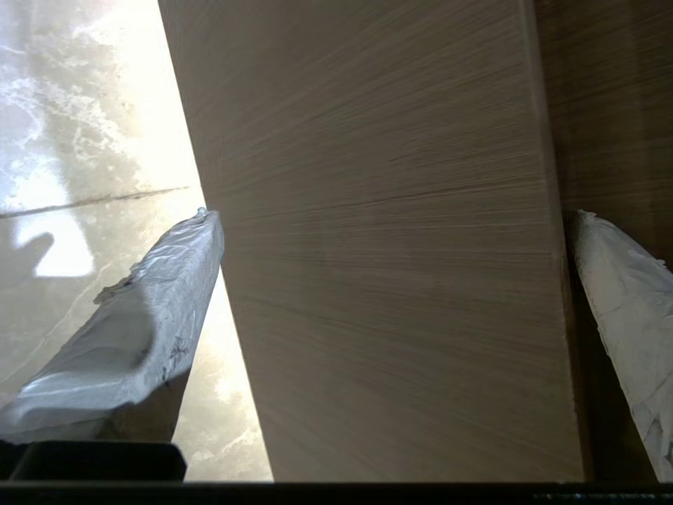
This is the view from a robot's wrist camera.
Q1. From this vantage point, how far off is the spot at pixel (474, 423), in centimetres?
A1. Maybe 14.5 cm.

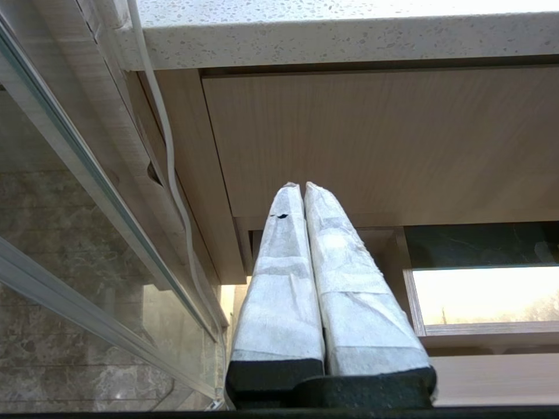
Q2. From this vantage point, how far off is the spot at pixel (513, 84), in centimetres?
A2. Maybe 39.1 cm.

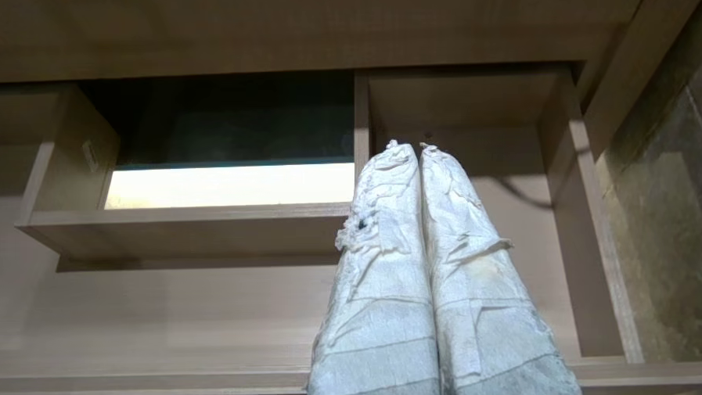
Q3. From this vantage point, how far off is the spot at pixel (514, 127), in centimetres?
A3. Maybe 74.5 cm.

